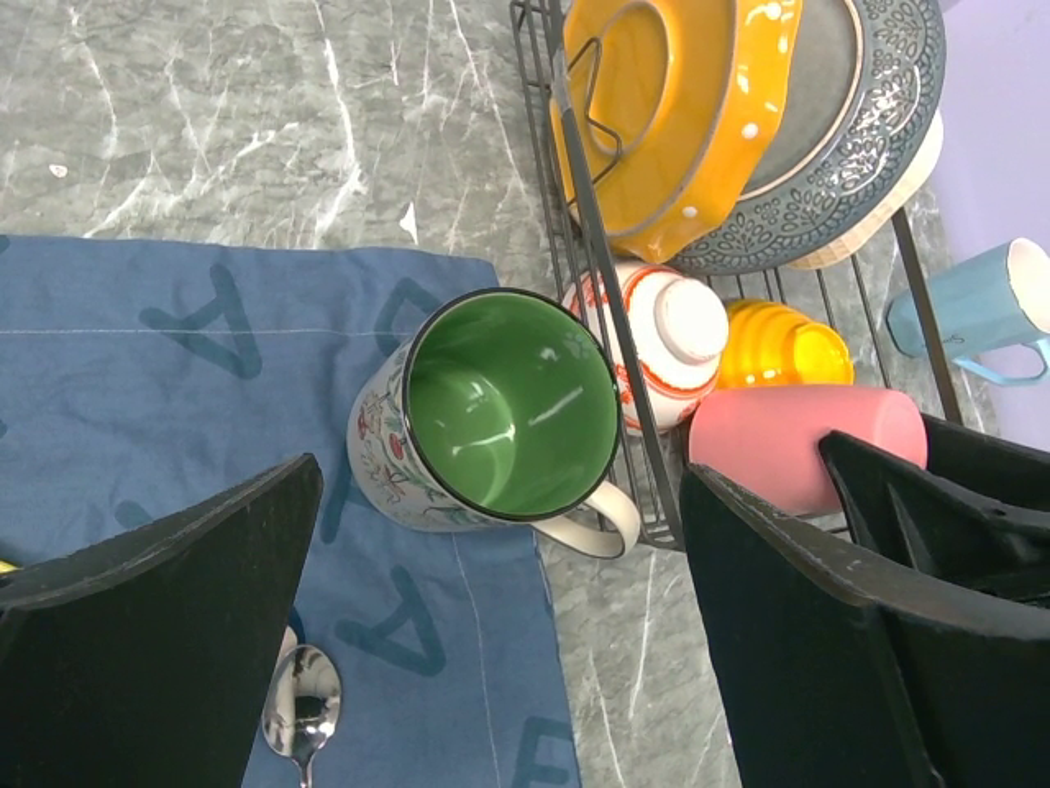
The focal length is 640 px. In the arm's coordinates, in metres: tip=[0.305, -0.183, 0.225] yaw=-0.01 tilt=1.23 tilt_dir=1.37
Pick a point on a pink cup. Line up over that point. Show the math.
Pink cup: pixel (757, 435)
Where the gripper would land: (318, 539)
Offset right in the image ≈ 0.207 m
Offset up in the image ≈ 0.059 m
Image right, in the arm's axes = (cos(yaw), sin(yaw)) = (cos(-0.01), sin(-0.01)) = (1.000, -0.010)
Image up, in the arm's axes = (-sin(yaw), cos(yaw)) = (0.010, 1.000)
Move = offset right × image right + offset up × image up = 0.207 × (1.000, -0.010) + 0.059 × (0.010, 1.000) = (0.208, 0.057) m
Goal = tip + move = (0.305, -0.183) + (0.208, 0.057) = (0.513, -0.126) m
Length of the move = √(0.208² + 0.057²) = 0.216 m
Already lined up (within 0.02 m)? 0.216 ≥ 0.02, so no
